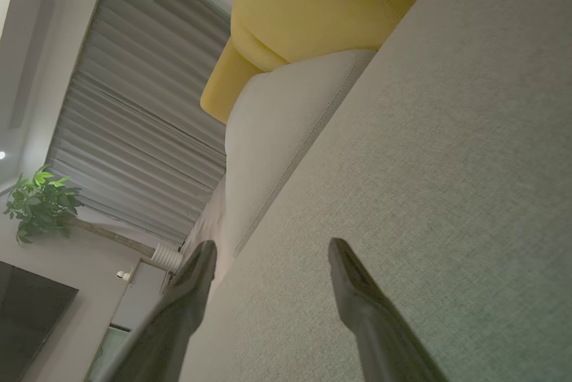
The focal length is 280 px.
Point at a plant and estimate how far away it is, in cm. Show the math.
Position in the image: (43, 202)
Endpoints: (26, 243), (54, 181)
Span in pixels = √((54 − 26)² + (243 − 181)²) = 68 px
Real span ≈ 72.4 cm
Depth = focal length × real span ÷ span in pixels = 280 × 72.4 ÷ 68 = 298.1 cm
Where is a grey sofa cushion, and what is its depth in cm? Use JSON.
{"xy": [294, 109], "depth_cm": 64.5}
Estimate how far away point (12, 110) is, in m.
2.961
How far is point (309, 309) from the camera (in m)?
0.225
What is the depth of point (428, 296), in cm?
15.1
